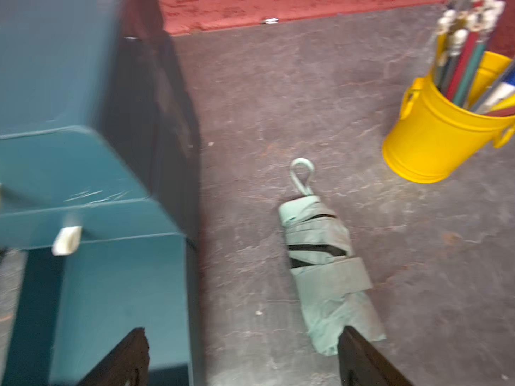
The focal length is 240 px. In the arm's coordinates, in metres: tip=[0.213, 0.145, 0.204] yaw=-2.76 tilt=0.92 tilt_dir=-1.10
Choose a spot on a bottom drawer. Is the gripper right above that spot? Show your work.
Bottom drawer: at (122, 285)
Where the gripper would land: (260, 334)
Gap right in the picture: about -0.178 m
Gap up in the picture: about 0.051 m
Picture right, in the arm's axes = (cos(yaw), sin(yaw)) = (cos(-2.76), sin(-2.76)) = (-0.928, -0.372)
Picture up, in the arm's axes = (-sin(yaw), cos(yaw)) = (0.372, -0.928)
Move = gap right * picture right + gap up * picture up = -0.178 * (-0.928, -0.372) + 0.051 * (0.372, -0.928) = (0.184, 0.019) m
Target = tip + move = (0.213, 0.145) + (0.184, 0.019) = (0.397, 0.164) m
Distance to move = sqrt(0.184^2 + 0.019^2) = 0.185 m
Lined up (within 0.02 m)? 0.185 >= 0.02, so no
